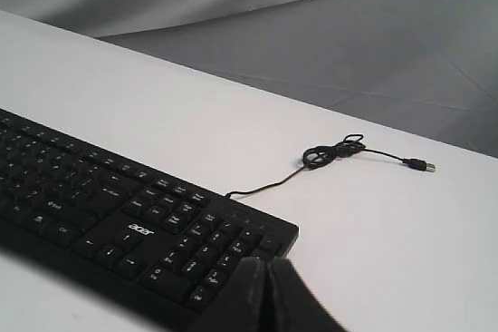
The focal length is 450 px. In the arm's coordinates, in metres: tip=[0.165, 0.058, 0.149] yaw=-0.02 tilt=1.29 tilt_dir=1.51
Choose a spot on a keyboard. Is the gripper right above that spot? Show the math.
Keyboard: at (152, 240)
Where the gripper would land: below the picture
Gap right in the picture ≈ -0.064 m
Gap up in the picture ≈ 0.190 m
Picture right, in the arm's axes = (cos(yaw), sin(yaw)) = (cos(-0.02), sin(-0.02)) = (1.000, -0.020)
Picture up, in the arm's axes = (-sin(yaw), cos(yaw)) = (0.020, 1.000)
Move = gap right · picture right + gap up · picture up = -0.064 · (1.000, -0.020) + 0.190 · (0.020, 1.000) = (-0.060, 0.191) m
New position = tip + move = (0.165, 0.058) + (-0.060, 0.191) = (0.105, 0.249) m
Distance to move = √((-0.060)² + 0.191²) = 0.200 m
Lined up (within 0.02 m)? 0.200 ≥ 0.02, so no
